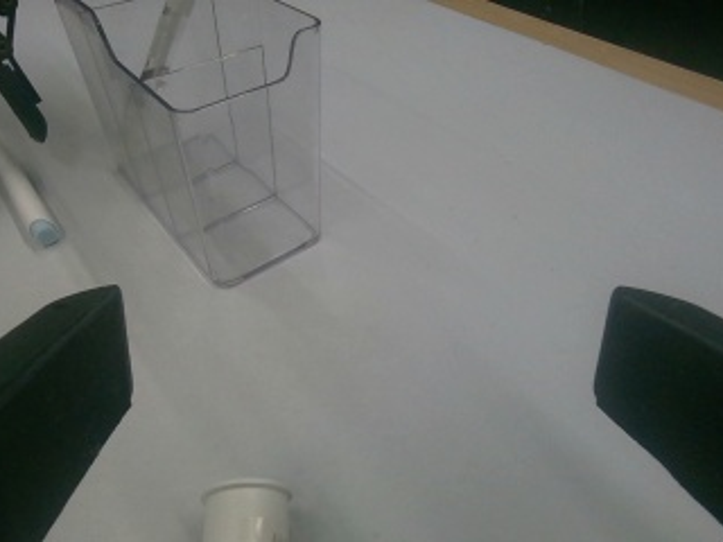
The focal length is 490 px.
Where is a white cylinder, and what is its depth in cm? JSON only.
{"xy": [247, 509], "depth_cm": 13.3}
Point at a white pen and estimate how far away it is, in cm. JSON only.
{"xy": [10, 188], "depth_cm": 26.3}
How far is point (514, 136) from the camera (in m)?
0.309
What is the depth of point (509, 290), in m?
0.220
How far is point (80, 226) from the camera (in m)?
0.252
